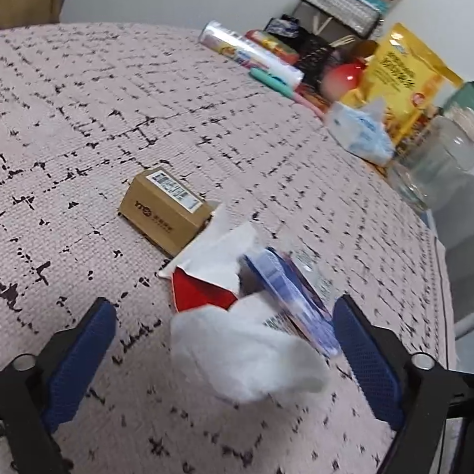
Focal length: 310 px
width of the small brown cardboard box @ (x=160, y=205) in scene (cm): 4.6
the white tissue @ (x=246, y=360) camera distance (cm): 11.8
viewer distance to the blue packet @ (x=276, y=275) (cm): 15.3
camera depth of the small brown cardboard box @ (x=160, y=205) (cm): 16.4
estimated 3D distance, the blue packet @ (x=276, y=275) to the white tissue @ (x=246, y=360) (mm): 49
